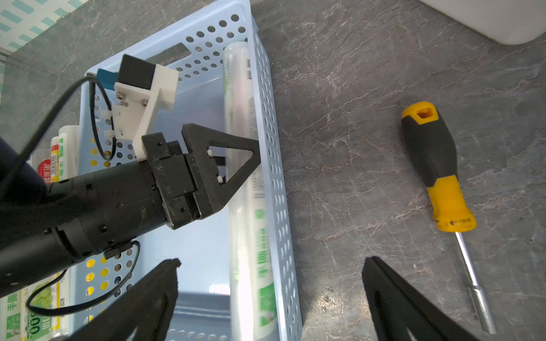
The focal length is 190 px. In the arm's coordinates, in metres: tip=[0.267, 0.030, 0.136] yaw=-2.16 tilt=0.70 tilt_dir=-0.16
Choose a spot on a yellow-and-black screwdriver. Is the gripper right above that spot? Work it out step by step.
Yellow-and-black screwdriver: at (427, 136)
Spot straight below the gripper: (308, 233)
Error right in the image ≈ 0.109 m
Error up in the image ≈ 0.085 m
Image right, in the arm's axes = (cos(yaw), sin(yaw)) = (cos(-2.16), sin(-2.16)) = (-0.556, -0.831)
Image up, in the arm's axes = (-sin(yaw), cos(yaw)) = (0.831, -0.556)
Move = error right * image right + error up * image up = 0.109 * (-0.556, -0.831) + 0.085 * (0.831, -0.556) = (0.010, -0.138) m
New position = tip + move = (0.267, 0.030) + (0.010, -0.138) = (0.277, -0.108) m
Length of the move = sqrt(0.010^2 + (-0.138)^2) = 0.138 m
Lined up (within 0.02 m)? 0.138 >= 0.02, so no
